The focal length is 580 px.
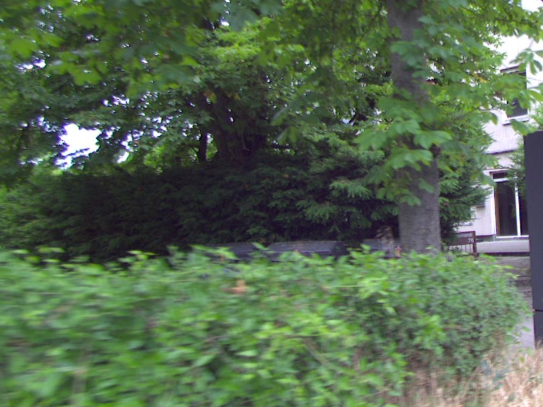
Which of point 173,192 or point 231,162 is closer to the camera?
point 173,192

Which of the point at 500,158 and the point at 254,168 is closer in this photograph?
the point at 500,158

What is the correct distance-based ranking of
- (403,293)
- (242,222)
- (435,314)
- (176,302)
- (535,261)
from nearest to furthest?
(535,261) → (403,293) → (435,314) → (242,222) → (176,302)

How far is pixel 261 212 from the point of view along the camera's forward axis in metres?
10.9

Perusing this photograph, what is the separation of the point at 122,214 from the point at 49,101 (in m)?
2.84

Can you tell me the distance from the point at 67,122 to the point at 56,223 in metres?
3.33

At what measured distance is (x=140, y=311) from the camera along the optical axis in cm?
1336

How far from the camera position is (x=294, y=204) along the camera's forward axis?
10.7 meters

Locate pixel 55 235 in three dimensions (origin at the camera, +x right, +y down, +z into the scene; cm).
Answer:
(-502, 77, 1503)

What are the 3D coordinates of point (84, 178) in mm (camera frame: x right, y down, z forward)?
(-3981, -489, 13755)

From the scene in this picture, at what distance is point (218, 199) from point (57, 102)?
10.3ft

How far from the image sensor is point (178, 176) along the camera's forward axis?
41.2 feet

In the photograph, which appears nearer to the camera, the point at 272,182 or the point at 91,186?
the point at 272,182

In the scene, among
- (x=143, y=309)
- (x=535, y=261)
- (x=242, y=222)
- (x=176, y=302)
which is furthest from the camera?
(x=143, y=309)

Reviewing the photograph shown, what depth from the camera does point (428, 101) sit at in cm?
412

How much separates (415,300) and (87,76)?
6.32 m

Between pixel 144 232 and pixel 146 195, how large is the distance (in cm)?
82

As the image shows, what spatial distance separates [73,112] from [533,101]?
29.5ft

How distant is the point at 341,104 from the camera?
5.21 m

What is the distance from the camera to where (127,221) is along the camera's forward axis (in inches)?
504

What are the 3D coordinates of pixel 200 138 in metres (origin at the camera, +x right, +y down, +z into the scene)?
(-1.87, -1.70, 16.90)

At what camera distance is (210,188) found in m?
11.6

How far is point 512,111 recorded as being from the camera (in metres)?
3.88
